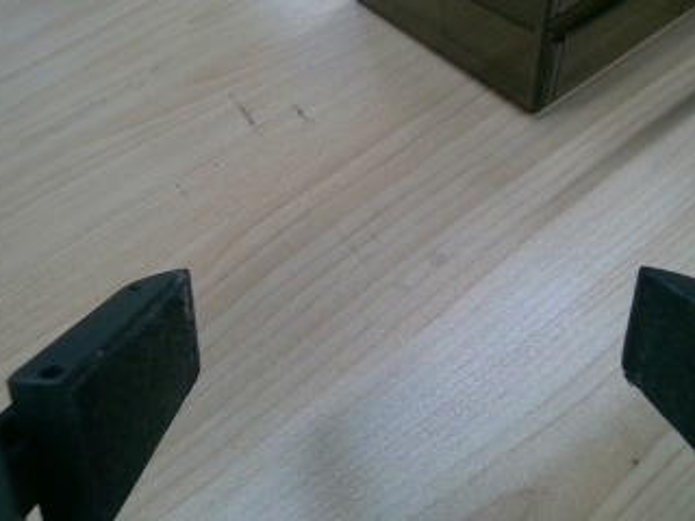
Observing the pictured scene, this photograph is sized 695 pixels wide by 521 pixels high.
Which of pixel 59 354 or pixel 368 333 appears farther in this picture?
pixel 368 333

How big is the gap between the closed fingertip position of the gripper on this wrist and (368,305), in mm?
48

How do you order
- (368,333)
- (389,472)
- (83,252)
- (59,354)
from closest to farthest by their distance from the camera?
1. (59,354)
2. (389,472)
3. (368,333)
4. (83,252)

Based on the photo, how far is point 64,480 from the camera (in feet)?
0.202

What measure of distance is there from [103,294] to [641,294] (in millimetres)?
180

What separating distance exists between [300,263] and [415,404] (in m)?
0.066

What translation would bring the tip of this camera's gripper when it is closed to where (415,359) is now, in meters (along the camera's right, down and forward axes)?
(0.009, 0.023, 0.034)

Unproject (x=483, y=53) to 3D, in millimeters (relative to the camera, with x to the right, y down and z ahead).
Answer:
(55, -84, 189)

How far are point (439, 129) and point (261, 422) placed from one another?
13.2 cm

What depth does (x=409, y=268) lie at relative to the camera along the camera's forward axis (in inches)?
6.45

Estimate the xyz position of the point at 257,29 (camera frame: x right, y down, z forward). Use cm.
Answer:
(-4.9, -12.7, 25.9)

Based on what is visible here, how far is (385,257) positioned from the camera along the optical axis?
16.8 cm

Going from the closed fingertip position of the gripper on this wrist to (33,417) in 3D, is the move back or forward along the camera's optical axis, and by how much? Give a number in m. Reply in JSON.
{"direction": "back", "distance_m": 0.054}

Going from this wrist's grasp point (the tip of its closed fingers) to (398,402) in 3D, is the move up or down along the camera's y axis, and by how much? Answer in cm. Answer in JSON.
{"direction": "down", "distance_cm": 3.5}

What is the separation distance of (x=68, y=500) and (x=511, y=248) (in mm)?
139

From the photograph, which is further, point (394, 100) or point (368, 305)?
point (394, 100)

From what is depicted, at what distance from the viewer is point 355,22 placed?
0.801ft

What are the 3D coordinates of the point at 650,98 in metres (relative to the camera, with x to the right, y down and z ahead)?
(0.119, -0.064, 0.181)

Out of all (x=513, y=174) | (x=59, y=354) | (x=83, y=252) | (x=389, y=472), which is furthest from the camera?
(x=83, y=252)

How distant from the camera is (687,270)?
14.4cm

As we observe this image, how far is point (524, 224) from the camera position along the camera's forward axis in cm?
16.3

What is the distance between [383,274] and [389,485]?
0.067 metres

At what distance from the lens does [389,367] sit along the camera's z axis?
147mm

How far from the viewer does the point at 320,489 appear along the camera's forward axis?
0.133m

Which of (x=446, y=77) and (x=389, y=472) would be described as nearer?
(x=389, y=472)

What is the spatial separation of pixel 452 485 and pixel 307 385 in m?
0.052

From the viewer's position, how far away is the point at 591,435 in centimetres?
12.6
